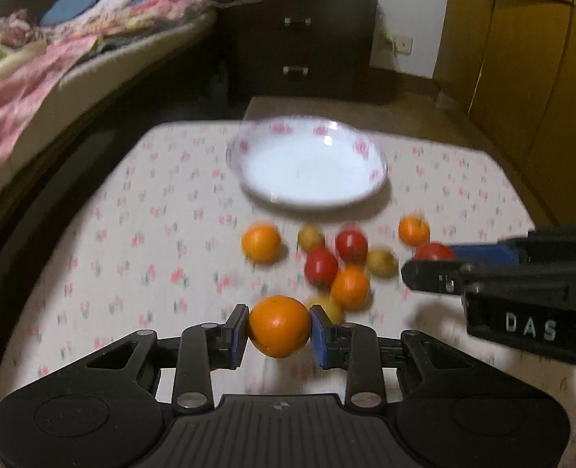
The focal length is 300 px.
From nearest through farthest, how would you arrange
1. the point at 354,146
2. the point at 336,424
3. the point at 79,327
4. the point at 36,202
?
the point at 336,424 < the point at 79,327 < the point at 36,202 < the point at 354,146

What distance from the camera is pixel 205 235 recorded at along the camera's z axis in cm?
27.8

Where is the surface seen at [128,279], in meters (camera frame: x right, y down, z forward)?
(-0.142, 0.040, 0.236)

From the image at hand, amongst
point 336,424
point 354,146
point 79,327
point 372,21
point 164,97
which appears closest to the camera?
point 336,424

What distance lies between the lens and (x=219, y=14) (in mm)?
825

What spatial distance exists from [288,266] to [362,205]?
11.8cm

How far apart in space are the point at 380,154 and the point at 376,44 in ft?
4.149

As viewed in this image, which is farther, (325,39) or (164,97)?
(325,39)

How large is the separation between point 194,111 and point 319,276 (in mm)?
735

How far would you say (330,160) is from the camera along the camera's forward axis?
36.5cm

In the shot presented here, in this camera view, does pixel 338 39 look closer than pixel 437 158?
No

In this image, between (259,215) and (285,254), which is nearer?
(285,254)

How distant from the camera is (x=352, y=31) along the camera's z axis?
0.870 metres

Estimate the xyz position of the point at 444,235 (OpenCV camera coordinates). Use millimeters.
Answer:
(171, 1, 292)

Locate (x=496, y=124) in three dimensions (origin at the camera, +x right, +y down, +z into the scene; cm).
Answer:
(75.1, -40.1, 81.9)

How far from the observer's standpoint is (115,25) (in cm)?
41.8

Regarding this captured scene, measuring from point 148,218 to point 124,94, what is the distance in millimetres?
280

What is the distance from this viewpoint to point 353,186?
330mm

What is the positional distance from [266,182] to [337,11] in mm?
897

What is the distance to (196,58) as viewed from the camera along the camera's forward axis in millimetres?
714

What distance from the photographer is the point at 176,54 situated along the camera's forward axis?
0.582m

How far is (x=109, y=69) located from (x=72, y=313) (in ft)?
1.176

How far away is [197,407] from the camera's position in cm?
5.7
